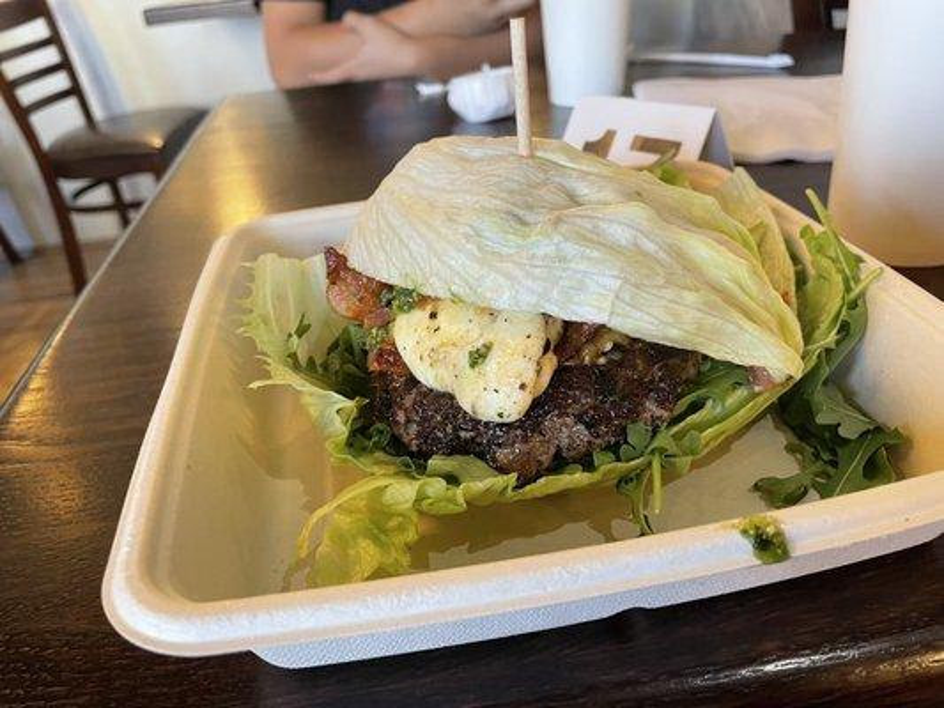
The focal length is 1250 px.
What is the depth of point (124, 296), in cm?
54.5
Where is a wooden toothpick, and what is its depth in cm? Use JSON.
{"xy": [521, 87], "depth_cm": 38.3}
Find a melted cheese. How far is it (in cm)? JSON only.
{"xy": [491, 356], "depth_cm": 37.3}
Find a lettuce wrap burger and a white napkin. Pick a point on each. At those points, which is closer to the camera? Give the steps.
Lettuce wrap burger: pixel (553, 344), depth ≈ 38.4 cm
White napkin: pixel (762, 112), depth ≈ 66.0 cm
Depths: 38.4 < 66.0
Closer to the camera: lettuce wrap burger
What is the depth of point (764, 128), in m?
0.64
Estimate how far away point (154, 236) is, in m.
0.62
